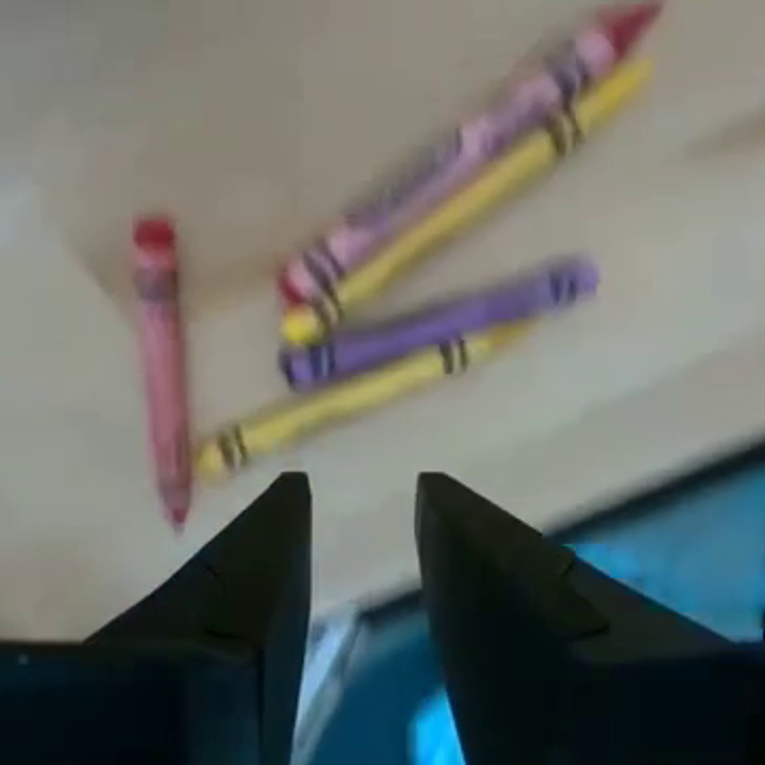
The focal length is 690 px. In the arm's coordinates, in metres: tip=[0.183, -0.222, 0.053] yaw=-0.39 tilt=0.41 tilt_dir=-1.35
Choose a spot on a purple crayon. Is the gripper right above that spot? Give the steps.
Purple crayon: at (547, 290)
Spot straight below the gripper: (287, 308)
Gap right in the picture ~ 0.066 m
Gap up in the picture ~ -0.005 m, after correcting for the viewing angle (in raw pixels, the point is above the landing spot)
Picture right, in the arm's axes = (cos(yaw), sin(yaw)) = (cos(-0.39), sin(-0.39)) = (0.925, -0.380)
Picture up, in the arm's axes = (-sin(yaw), cos(yaw)) = (0.380, 0.925)
Move = gap right * picture right + gap up * picture up = 0.066 * (0.925, -0.380) + (-0.005) * (0.380, 0.925) = (0.059, -0.030) m
New position = tip + move = (0.183, -0.222) + (0.059, -0.030) = (0.242, -0.252) m
Length of the move = sqrt(0.059**2 + (-0.030)**2) = 0.066 m
Lined up (within 0.02 m)? 0.066 >= 0.02, so no
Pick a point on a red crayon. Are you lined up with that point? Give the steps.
Red crayon: at (156, 234)
Spot straight below the gripper: (287, 308)
Gap right in the picture ~ -0.026 m
Gap up in the picture ~ 0.019 m
Picture right, in the arm's axes = (cos(yaw), sin(yaw)) = (cos(-0.39), sin(-0.39)) = (0.925, -0.380)
Picture up, in the arm's axes = (-sin(yaw), cos(yaw)) = (0.380, 0.925)
Move = gap right * picture right + gap up * picture up = -0.026 * (0.925, -0.380) + 0.019 * (0.380, 0.925) = (-0.017, 0.027) m
New position = tip + move = (0.183, -0.222) + (-0.017, 0.027) = (0.166, -0.195) m
Length of the move = sqrt((-0.017)**2 + 0.027**2) = 0.032 m
Lined up (within 0.02 m)? 0.032 >= 0.02, so no
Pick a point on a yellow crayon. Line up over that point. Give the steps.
Yellow crayon: at (532, 158)
Spot straight below the gripper: (287, 308)
Gap right in the picture ~ 0.052 m
Gap up in the picture ~ 0.030 m
Picture right, in the arm's axes = (cos(yaw), sin(yaw)) = (cos(-0.39), sin(-0.39)) = (0.925, -0.380)
Picture up, in the arm's axes = (-sin(yaw), cos(yaw)) = (0.380, 0.925)
Move = gap right * picture right + gap up * picture up = 0.052 * (0.925, -0.380) + 0.030 * (0.380, 0.925) = (0.059, 0.008) m
New position = tip + move = (0.183, -0.222) + (0.059, 0.008) = (0.242, -0.214) m
Length of the move = sqrt(0.059**2 + 0.008**2) = 0.060 m
Lined up to begin with (within 0.02 m)? 0.060 >= 0.02, so no
